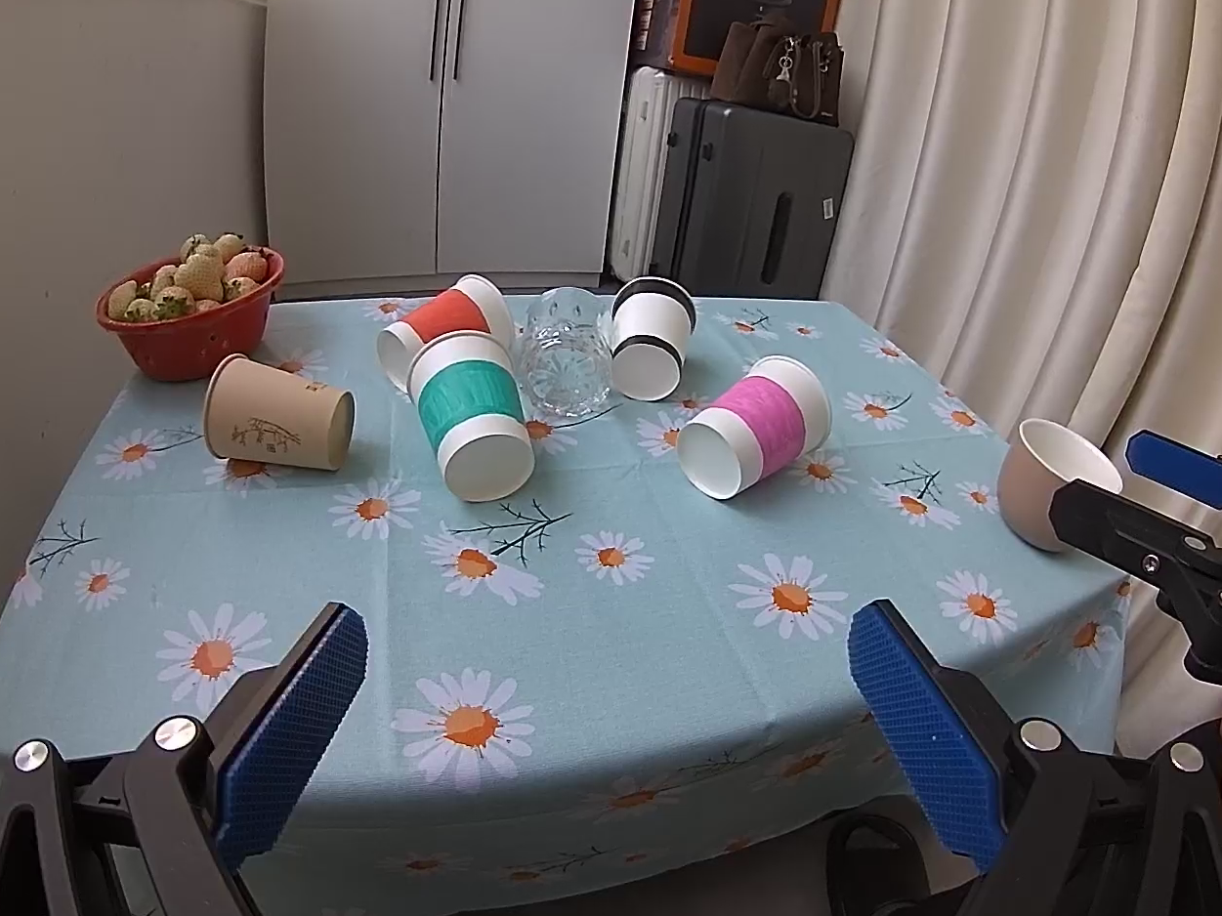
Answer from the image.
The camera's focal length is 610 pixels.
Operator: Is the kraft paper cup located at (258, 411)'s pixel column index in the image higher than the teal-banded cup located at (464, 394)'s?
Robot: No.
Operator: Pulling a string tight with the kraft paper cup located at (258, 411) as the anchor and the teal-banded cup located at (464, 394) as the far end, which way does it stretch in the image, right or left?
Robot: Right.
